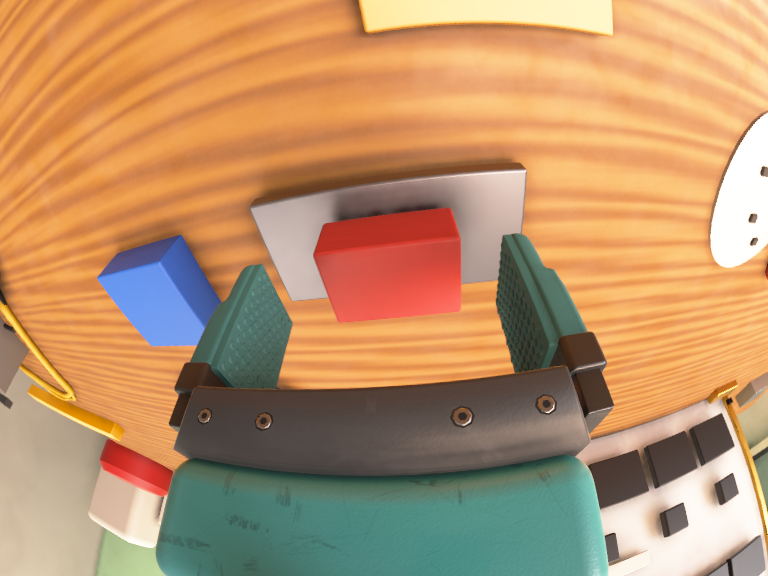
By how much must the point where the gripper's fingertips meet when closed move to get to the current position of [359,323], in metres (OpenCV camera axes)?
(-0.021, 0.031, 0.133)

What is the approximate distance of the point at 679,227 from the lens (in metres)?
0.182

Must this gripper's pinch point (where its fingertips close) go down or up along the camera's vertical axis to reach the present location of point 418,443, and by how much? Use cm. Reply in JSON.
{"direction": "down", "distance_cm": 3.1}

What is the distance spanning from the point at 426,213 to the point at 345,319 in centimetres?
7.3

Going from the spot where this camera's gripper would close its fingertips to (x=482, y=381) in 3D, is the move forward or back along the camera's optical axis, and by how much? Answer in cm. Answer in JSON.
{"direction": "back", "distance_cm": 6.8}

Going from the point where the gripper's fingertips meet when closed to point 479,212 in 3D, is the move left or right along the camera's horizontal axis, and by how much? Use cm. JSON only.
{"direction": "right", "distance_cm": 5.4}

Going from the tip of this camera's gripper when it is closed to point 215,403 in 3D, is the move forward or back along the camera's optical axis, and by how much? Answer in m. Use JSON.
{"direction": "back", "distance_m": 0.062}

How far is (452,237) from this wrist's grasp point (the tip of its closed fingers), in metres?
0.038

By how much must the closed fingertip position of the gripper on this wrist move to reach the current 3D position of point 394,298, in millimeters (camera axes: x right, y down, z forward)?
(5, 7, 34)

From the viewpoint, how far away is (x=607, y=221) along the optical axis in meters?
0.188

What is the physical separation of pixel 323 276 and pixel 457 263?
66 mm

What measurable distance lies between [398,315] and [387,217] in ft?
0.175

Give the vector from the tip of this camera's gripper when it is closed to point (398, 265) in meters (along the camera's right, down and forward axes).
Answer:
(0.007, -0.009, 0.019)

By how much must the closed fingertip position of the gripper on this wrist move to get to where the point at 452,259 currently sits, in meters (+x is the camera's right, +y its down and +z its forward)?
(0.032, -0.012, 0.016)

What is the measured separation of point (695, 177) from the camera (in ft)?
0.495

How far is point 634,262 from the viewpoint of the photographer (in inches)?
8.28

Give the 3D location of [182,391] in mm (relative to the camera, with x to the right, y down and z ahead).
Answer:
(-61, 31, 80)

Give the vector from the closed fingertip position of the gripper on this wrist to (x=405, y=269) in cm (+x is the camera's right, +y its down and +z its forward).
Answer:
(1.0, -0.7, 2.1)

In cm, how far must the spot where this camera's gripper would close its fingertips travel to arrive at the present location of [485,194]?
8.1

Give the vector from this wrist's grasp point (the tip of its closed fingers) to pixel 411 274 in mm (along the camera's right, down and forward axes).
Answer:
(13, -5, 23)
